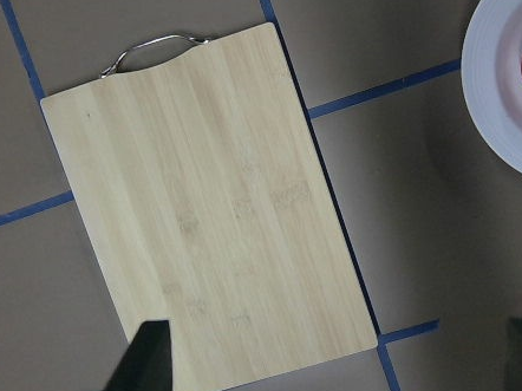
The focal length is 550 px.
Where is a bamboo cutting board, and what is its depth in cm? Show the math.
Position in the image: (189, 155)
Opposite edges: (158, 66), (261, 377)
Span in the image = sqrt((261 - 158)^2 + (377 - 66)^2) = 328 px
Actual span: about 32.7 cm
Distance from the camera = focal length * actual span / span in the image = 550 * 32.7 / 328 = 54.8 cm
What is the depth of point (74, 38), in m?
0.538
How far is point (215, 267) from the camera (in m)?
0.545
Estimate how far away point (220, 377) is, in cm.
55.8
